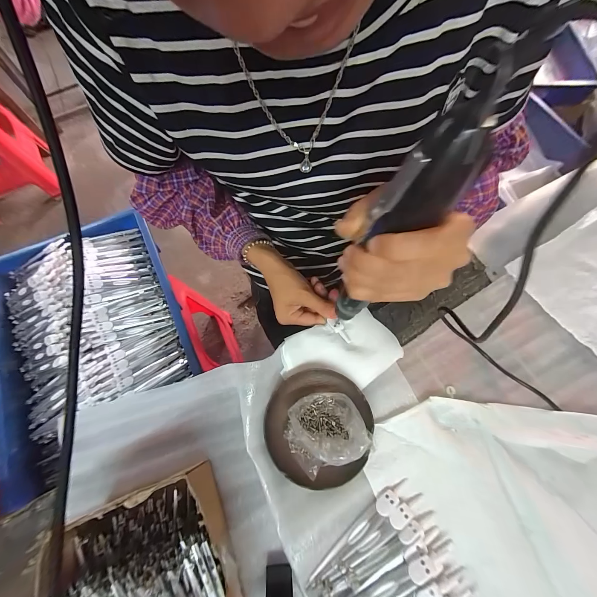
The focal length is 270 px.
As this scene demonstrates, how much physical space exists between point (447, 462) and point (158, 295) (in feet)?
1.603

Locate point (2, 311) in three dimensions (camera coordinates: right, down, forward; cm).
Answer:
(-51.0, 2.2, 46.0)

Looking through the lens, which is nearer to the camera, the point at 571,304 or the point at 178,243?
the point at 571,304

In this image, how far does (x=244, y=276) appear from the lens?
105.0 cm

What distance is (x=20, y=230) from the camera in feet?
3.811

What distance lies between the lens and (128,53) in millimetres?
187

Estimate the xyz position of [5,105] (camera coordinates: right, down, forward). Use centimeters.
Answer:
(-117.4, -77.2, 106.8)

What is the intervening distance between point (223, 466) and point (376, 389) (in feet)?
0.631

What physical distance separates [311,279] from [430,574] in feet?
1.052

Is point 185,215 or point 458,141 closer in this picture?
point 458,141

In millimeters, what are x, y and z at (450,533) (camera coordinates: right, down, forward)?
(153, 237, 269)

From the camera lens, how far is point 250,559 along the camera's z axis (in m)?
0.263

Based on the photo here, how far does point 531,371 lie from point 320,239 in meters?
0.314

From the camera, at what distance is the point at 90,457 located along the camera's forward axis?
0.294 metres

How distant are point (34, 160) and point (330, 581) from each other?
158.1 centimetres

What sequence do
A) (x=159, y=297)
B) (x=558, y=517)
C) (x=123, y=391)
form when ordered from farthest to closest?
(x=159, y=297)
(x=123, y=391)
(x=558, y=517)

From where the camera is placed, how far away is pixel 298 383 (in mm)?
311

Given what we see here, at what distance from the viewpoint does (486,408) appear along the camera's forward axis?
306 mm

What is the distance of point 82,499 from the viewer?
0.271m

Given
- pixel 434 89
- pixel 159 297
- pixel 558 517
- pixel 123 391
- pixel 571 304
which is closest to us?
pixel 434 89

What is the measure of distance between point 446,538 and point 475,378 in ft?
0.554

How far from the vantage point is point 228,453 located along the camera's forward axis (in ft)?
0.975
